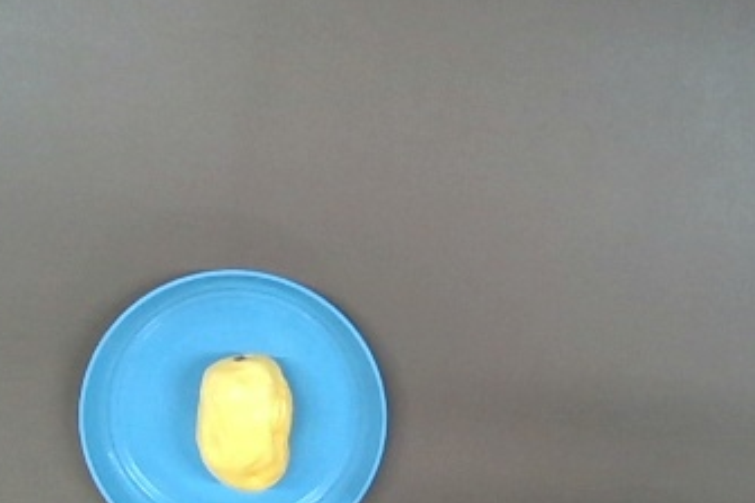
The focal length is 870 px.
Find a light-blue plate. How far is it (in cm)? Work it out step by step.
Position in the image: (198, 319)
Endpoints: (79, 416), (385, 416)
Apparent span = 385 − 79 = 306 px
True span ≈ 19.9 cm
Distance = focal length × true span / apparent span = 870 × 19.9 / 306 = 56.6 cm
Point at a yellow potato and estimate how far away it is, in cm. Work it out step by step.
Position in the image: (243, 416)
Endpoints: (243, 355), (243, 488)
Apparent span = 488 − 355 = 133 px
True span ≈ 8.6 cm
Distance = focal length × true span / apparent span = 870 × 8.6 / 133 = 56.3 cm
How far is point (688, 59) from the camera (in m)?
0.557
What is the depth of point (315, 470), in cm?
58.9
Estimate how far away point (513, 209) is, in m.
0.570
